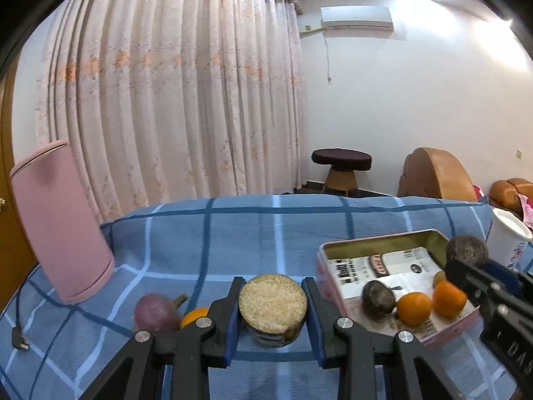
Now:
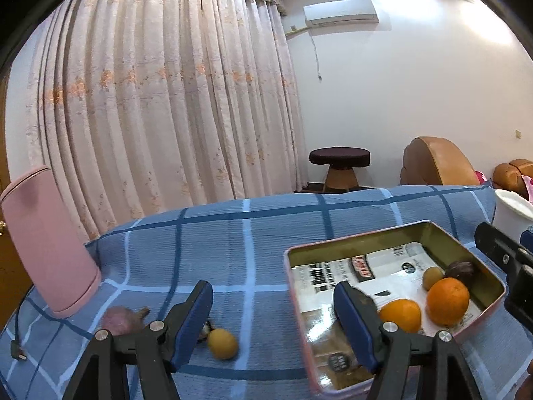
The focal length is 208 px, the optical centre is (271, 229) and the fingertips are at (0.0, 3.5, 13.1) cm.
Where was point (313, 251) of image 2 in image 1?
[342, 248]
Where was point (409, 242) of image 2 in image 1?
[417, 247]
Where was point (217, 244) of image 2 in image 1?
[248, 235]
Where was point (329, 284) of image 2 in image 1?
[352, 278]
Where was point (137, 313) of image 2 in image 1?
[173, 300]
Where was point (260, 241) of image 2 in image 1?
[290, 235]
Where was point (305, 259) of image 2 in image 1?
[333, 254]
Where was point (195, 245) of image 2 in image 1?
[225, 235]
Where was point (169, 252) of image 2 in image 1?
[197, 240]
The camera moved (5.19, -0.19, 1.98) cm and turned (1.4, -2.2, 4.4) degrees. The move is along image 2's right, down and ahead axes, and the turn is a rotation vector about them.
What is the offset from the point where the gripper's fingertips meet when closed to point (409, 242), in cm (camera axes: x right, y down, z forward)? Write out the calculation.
Same point in image 1: (417, 247)
Lens distortion: too large to triangulate
Estimated depth: about 23.4 cm
Right of the camera: about 18.5 cm
Down from the camera: about 1.7 cm
From the fingertips = (right, down, depth) - fingertips = (18.5, 1.7, 23.4) - (0.0, 3.5, 13.1) = (18.5, -1.8, 10.3) cm
Is that point where the fingertips would close? no
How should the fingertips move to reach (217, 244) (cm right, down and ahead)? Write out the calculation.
Same point in image 1: (248, 235)
Lens distortion: small
Corrected for the turn = (248, 235) rotated by (-1.4, 2.2, -4.4) degrees = (257, 241)
Parallax in x = 257 - 217 = 40 px
Pixels from centre = 257 - 271 = -14 px
Depth = (focal length * move right - pixels from centre * move ahead) / parallax = (208 * 5.19 - (-14) * 1.98) / 40 = (1079.52 - (-27.72)) / 40 = 1107.24 / 40 = 27.7 cm
Right of the camera = (x - centre x) * depth / focal length = (217 - 271) * 27.7 / 208 = -7.2 cm
Down from the camera = (y - centre y) * depth / focal length = (244 - 229) * 27.7 / 208 = 2.0 cm
From the fingertips = (right, down, depth) - fingertips = (-7.2, 2.0, 27.7) - (0.0, 3.5, 13.1) = (-7.2, -1.5, 14.6) cm
Is that point where the fingertips would close? no
